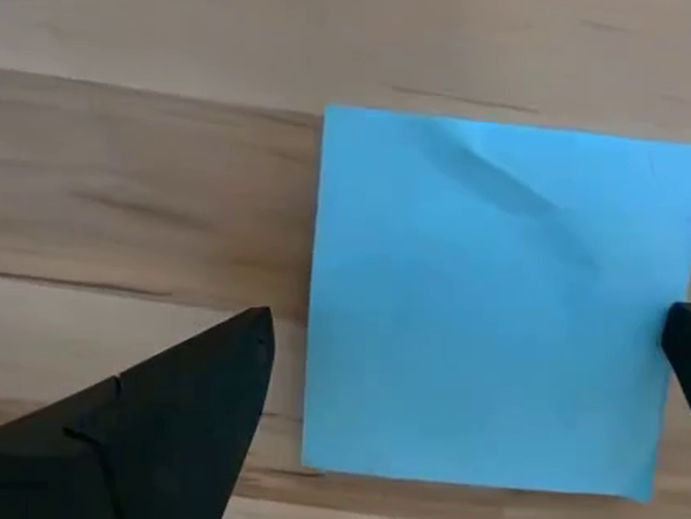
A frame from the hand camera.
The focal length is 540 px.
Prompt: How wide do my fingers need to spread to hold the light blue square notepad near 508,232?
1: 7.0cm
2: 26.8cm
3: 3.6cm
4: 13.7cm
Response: 1

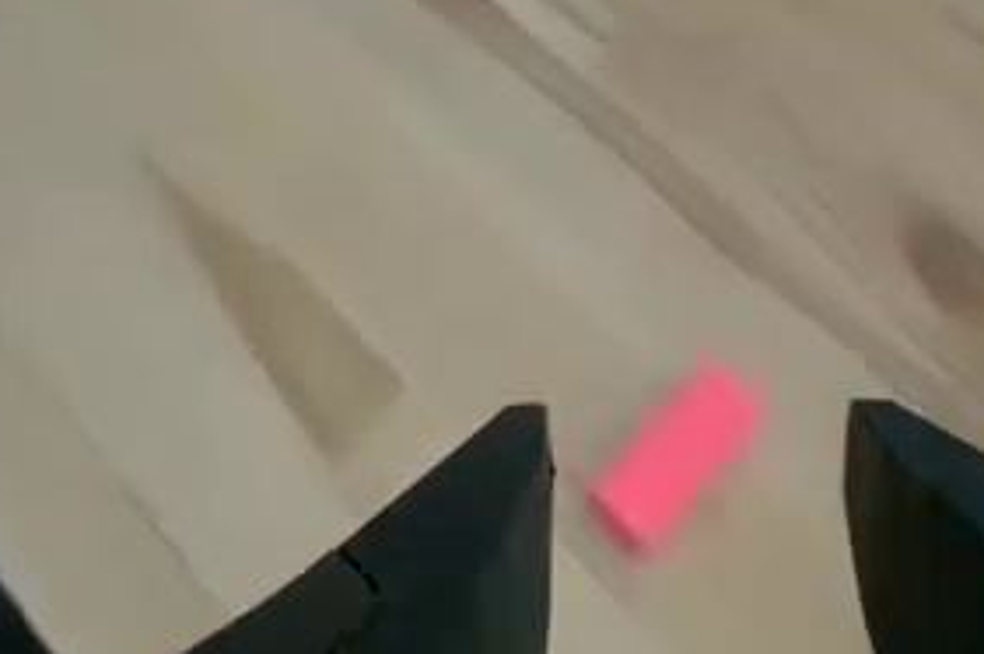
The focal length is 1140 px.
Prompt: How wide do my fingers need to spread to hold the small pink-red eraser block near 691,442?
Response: 2.2cm

